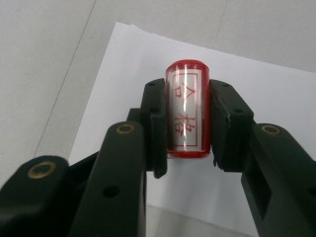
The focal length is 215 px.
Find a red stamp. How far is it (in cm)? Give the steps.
Position in the image: (187, 110)
Edge pixels: (186, 59), (186, 157)
Apparent size = 157 - 59 = 98 px
True size: about 4.8 cm
Depth = focal length * true size / apparent size = 215 * 4.8 / 98 = 10.5 cm
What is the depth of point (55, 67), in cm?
14.9
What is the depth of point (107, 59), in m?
0.147
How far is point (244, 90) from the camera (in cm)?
13.8
